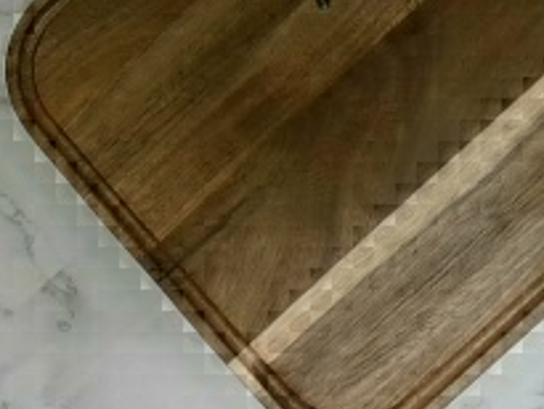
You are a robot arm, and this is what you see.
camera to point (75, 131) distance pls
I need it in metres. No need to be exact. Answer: 0.46 m
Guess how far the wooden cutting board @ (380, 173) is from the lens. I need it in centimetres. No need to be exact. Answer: 44 cm
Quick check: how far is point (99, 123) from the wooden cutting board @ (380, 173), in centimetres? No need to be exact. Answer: 16 cm
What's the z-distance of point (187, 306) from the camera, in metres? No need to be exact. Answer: 0.44 m
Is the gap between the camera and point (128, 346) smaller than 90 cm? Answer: yep
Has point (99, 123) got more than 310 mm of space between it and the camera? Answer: yep
